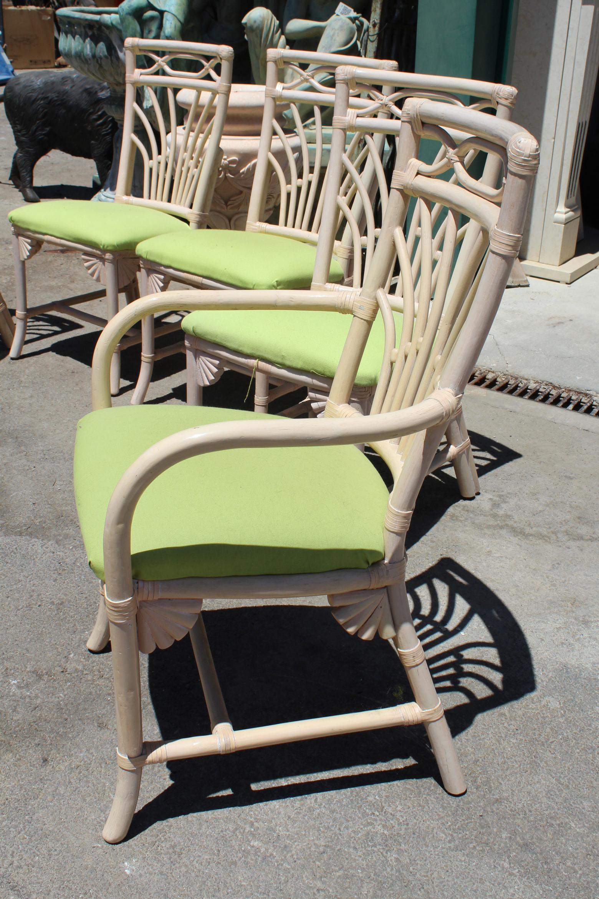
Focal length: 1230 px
how long is the thing, the green cushion seat @ (228, 501)
Tell me briefly.
=> Physically, the green cushion seat @ (228, 501) is about 1.6 feet in length.
Does the chair leg @ (126, 723) measure less than 0.06 feet from side to side?
=> No.
How long is the chair armrest @ (239, 440), measured along its longest visible side? Tell me briefly.
=> The maximum extent of the chair armrest @ (239, 440) is roughly 1.7 feet.
